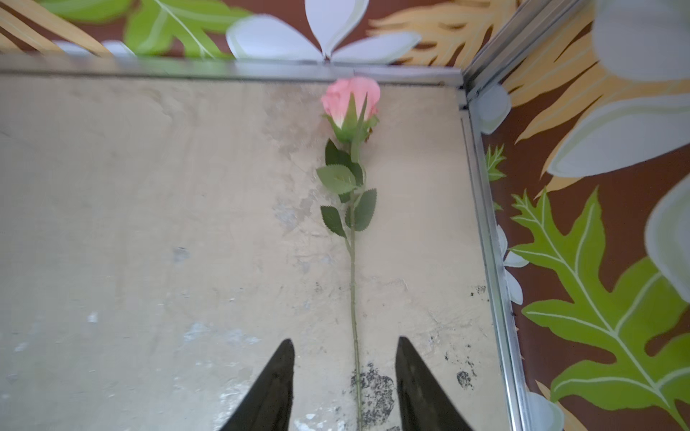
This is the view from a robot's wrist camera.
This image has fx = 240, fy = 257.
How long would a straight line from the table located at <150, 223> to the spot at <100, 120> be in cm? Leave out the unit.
11.3
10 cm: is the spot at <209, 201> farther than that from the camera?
Yes
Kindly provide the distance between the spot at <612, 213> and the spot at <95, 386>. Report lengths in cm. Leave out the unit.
49.3
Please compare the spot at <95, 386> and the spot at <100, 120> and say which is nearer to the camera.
spot at <95, 386>
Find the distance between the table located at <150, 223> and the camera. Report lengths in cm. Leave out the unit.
24.0
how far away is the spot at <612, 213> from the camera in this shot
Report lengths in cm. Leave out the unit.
22.7
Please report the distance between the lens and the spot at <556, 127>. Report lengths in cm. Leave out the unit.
27.4
